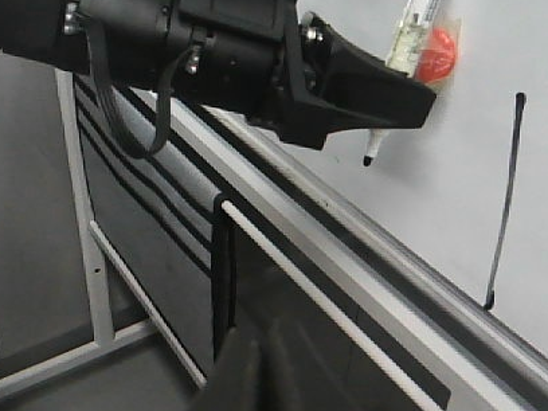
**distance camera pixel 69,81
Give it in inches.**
roughly 37.8 inches

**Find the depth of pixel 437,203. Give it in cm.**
roughly 38.4 centimetres

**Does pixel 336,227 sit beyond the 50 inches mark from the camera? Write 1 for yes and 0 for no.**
0

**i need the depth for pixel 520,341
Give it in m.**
roughly 0.366 metres

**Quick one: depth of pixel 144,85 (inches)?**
roughly 12.4 inches

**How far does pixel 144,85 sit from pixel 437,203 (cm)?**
roughly 18.1 centimetres

